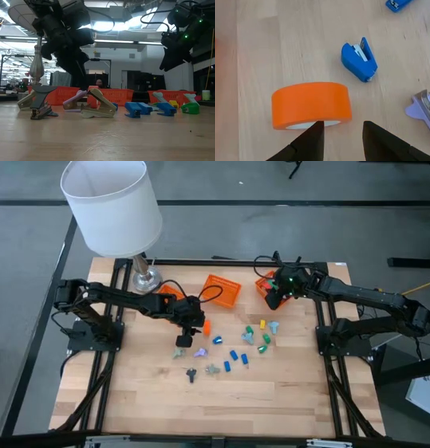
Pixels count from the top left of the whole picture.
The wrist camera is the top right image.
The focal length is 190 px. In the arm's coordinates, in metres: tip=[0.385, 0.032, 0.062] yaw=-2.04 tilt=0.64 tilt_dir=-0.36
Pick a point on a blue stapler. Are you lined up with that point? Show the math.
Blue stapler: at (359, 54)
Spot straight below the gripper: (342, 137)
Error right in the image ≈ 0.017 m
Error up in the image ≈ 0.074 m
Image right, in the arm's axes = (cos(yaw), sin(yaw)) = (cos(-2.04), sin(-2.04)) = (-0.452, -0.892)
Image up, in the arm's axes = (-sin(yaw), cos(yaw)) = (0.892, -0.452)
Move = error right · image right + error up · image up = 0.017 · (-0.452, -0.892) + 0.074 · (0.892, -0.452) = (0.058, -0.049) m
Target = tip + move = (0.385, 0.032) + (0.058, -0.049) = (0.443, -0.017) m
Distance to move = √(0.058² + (-0.049)²) = 0.076 m
Lined up (within 0.02 m)? 0.076 ≥ 0.02, so no
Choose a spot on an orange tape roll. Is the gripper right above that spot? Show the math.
Orange tape roll: at (311, 106)
Spot straight below the gripper: (342, 137)
Error right in the image ≈ -0.021 m
Error up in the image ≈ 0.016 m
Image right, in the arm's axes = (cos(yaw), sin(yaw)) = (cos(-2.04), sin(-2.04)) = (-0.452, -0.892)
Image up, in the arm's axes = (-sin(yaw), cos(yaw)) = (0.892, -0.452)
Move = error right · image right + error up · image up = -0.021 · (-0.452, -0.892) + 0.016 · (0.892, -0.452) = (0.024, 0.012) m
Target = tip + move = (0.385, 0.032) + (0.024, 0.012) = (0.409, 0.044) m
Distance to move = √(0.024² + 0.012²) = 0.027 m
Lined up (within 0.02 m)? 0.027 ≥ 0.02, so no
